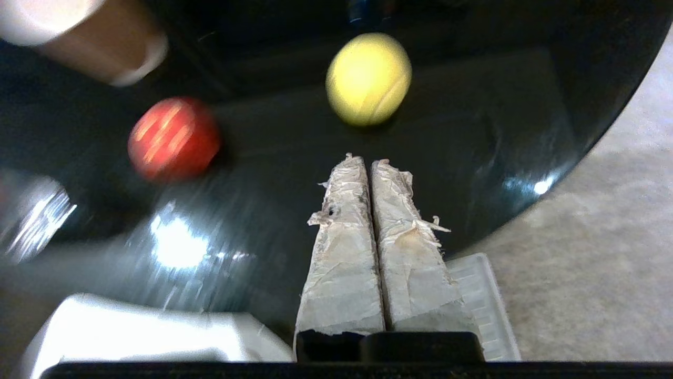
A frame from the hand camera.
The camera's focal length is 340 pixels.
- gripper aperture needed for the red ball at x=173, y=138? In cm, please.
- Just about 9.7 centimeters.
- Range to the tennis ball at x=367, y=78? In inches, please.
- Maybe 10.7 inches.
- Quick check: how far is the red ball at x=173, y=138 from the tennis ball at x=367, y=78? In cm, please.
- Close to 16.9 centimeters.
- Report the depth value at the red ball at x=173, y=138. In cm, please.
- Estimated at 28.4 centimeters.
